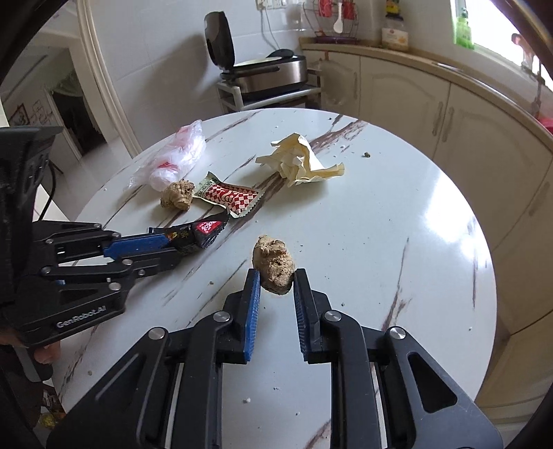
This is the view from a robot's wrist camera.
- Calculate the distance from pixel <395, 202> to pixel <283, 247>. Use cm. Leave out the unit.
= 11.6
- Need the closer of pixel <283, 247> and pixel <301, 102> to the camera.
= pixel <283, 247>
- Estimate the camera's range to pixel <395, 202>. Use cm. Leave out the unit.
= 16.4
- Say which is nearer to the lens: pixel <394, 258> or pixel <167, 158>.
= pixel <394, 258>
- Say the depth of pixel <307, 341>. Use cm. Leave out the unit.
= 6.6
